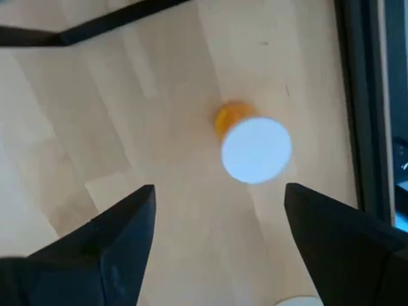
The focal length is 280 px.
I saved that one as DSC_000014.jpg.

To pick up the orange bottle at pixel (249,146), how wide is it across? 4.2cm
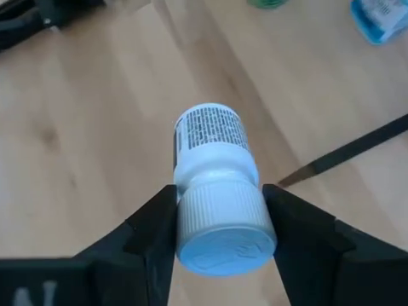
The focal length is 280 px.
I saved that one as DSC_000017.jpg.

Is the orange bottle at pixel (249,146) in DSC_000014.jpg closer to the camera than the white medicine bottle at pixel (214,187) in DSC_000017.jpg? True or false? false
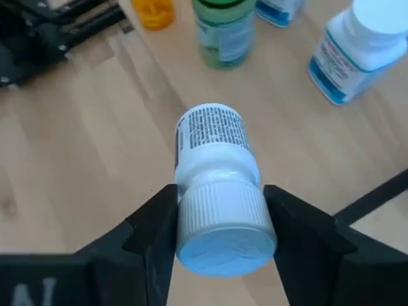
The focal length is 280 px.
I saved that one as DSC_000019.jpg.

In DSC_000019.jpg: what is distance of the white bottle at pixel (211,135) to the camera 10.5cm
